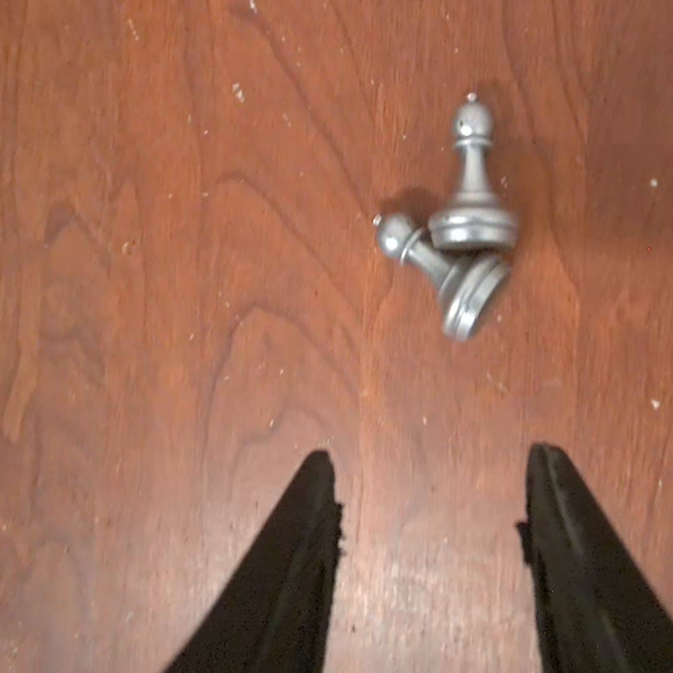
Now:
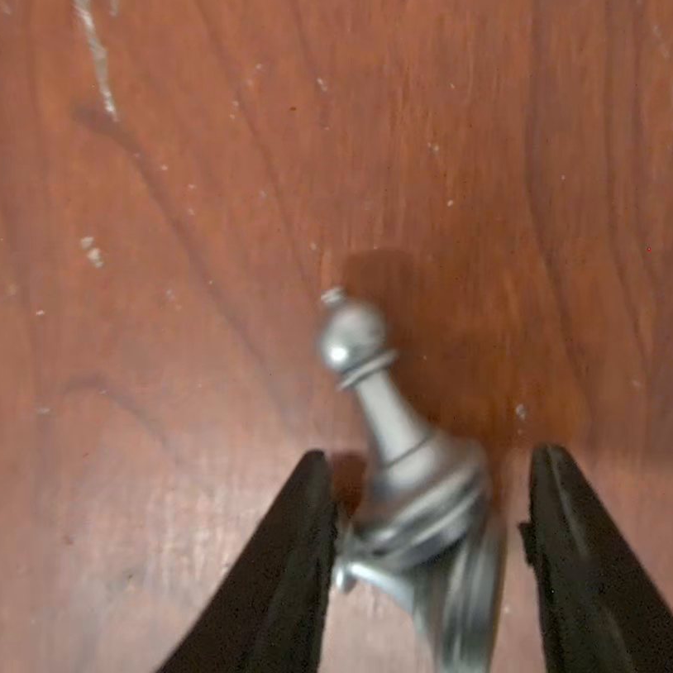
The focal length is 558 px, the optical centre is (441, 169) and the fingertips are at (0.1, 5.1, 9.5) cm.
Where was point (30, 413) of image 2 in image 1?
[196, 197]
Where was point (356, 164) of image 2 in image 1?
[399, 30]
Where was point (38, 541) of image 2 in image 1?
[198, 281]
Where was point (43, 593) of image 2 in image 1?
[199, 317]
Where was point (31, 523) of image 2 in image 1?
[194, 269]
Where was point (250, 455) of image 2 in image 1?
[333, 219]
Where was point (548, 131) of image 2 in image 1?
[516, 2]
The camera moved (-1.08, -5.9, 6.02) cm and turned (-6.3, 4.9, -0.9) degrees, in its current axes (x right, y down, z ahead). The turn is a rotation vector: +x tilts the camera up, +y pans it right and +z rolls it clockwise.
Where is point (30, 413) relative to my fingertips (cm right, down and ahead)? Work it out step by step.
Match in image 1: (196, 197)
Lens distortion: small
With the camera's turn undone = (196, 197) rotated by (6.3, -4.9, 0.9) degrees = (136, 131)
Disparity in y = 131 − 413 = -282 px
Pixels from centre = 131 − 169 = -38 px
Depth = (focal length × move down − pixels from centre × move ahead) / disparity = (558 × (-5.9) − (-38) × 6.02) / (-282) = (-3292.2 − (-228.76)) / (-282) = -3063.44 / (-282) = 10.9 cm
Right of the camera ≈ -8.0 cm
Down from the camera ≈ 4.5 cm
Offset = (right, down, depth) − fingertips = (-8.0, 4.5, 10.9) − (0.1, 5.1, 9.5) = (-8.1, -0.6, 1.4) cm
Between the fingers? no
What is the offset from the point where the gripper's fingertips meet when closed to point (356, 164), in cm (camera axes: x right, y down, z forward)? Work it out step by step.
Match in image 1: (399, 30)
Lens distortion: small
With the camera's turn undone = (399, 30) rotated by (6.3, -4.9, 0.9) degrees = (351, -40)
Disparity in y = -40 − 164 = -204 px
Pixels from centre = -40 − 169 = -209 px
Depth = (focal length × move down − pixels from centre × move ahead) / disparity = (558 × (-5.9) − (-209) × 6.02) / (-204) = (-3292.2 − (-1258.18)) / (-204) = -2034.02 / (-204) = 10.0 cm
Right of the camera = (x − centre x) × depth / focal length = (356 − 441) × 10.0 / 558 = -1.5 cm
Down from the camera = (y − centre y) × depth / focal length = (164 − 169) × 10.0 / 558 = -0.1 cm
Offset = (right, down, depth) − fingertips = (-1.5, -0.1, 10.0) − (0.1, 5.1, 9.5) = (-1.6, -5.2, 0.5) cm
Between the fingers? no
